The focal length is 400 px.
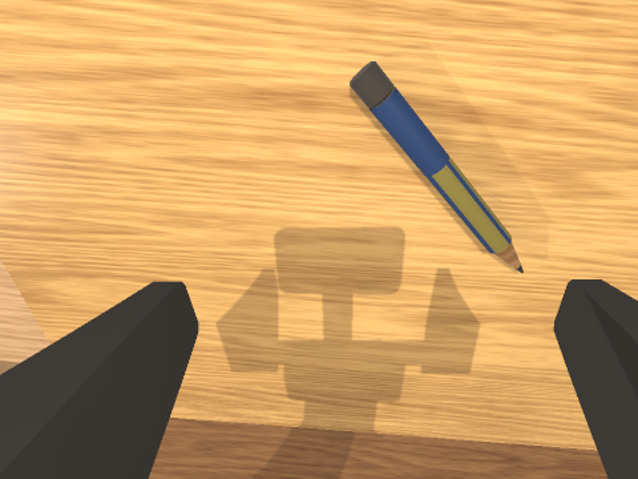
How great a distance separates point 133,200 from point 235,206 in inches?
2.08

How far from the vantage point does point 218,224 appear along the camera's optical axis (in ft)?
0.71

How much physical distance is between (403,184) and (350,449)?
20.50 inches

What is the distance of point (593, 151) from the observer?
0.17 meters

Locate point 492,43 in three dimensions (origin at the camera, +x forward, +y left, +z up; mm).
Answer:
(148, -68, 77)

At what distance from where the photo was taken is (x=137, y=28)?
16.6cm

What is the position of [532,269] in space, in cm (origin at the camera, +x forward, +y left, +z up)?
(20.6, -11.8, -1.6)

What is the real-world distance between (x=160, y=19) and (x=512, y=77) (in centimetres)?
14.2

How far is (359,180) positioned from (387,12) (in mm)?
71

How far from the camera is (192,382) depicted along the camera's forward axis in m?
0.30

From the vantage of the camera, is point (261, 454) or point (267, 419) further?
point (261, 454)

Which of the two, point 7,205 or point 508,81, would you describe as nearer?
point 508,81

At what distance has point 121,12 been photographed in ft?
0.54

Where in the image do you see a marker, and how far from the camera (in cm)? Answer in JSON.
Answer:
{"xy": [432, 160], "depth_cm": 16.5}

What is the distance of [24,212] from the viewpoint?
228 millimetres

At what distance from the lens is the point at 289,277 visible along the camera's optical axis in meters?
0.23

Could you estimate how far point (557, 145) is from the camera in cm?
16.7
